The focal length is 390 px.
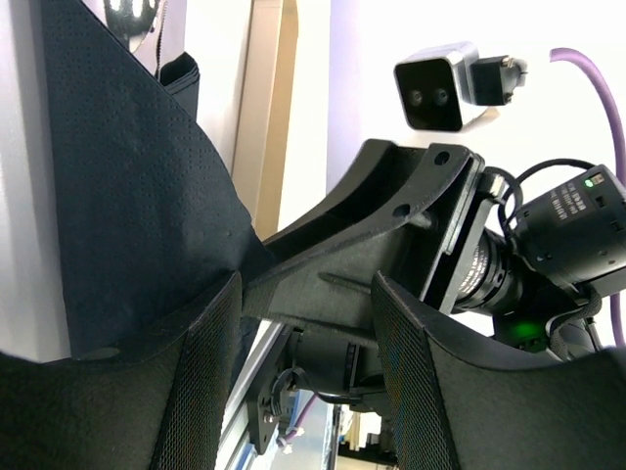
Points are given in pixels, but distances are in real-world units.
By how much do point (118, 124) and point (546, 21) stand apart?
2.006ft

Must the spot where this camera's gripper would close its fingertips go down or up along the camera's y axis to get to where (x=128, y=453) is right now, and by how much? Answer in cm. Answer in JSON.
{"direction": "down", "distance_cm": 1.8}

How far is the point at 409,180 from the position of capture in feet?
0.602

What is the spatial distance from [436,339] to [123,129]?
0.103 meters

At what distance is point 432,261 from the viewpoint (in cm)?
18.2

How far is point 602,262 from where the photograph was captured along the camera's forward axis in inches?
8.22

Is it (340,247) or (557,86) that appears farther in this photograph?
(557,86)

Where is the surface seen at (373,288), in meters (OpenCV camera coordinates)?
(0.024, 0.021, 0.155)

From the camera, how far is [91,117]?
0.383 ft

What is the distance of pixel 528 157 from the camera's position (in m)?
0.563

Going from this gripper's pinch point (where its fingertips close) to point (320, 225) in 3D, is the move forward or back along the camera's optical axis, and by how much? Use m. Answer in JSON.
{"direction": "forward", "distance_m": 0.040}

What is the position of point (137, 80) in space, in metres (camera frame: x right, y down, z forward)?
(-0.054, -0.048, 0.116)

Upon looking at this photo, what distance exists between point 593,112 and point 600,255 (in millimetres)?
438

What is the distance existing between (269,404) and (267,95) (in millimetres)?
253

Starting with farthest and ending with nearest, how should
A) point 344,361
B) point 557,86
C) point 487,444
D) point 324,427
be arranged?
point 324,427 > point 557,86 > point 344,361 > point 487,444

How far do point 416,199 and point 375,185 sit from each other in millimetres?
35

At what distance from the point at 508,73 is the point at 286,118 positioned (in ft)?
0.501

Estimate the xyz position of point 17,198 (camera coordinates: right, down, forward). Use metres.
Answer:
(-0.085, -0.011, 0.109)

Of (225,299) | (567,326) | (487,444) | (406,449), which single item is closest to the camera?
(487,444)

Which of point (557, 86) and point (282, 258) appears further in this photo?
point (557, 86)

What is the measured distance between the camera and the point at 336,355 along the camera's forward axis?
363mm

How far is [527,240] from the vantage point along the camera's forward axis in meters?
0.226

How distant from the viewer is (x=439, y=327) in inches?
3.74

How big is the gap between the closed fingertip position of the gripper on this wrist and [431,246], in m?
0.070

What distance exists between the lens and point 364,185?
202 mm

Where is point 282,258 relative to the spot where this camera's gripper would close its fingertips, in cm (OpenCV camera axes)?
(-1.1, -0.9, 2.5)

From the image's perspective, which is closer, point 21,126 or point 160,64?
point 21,126
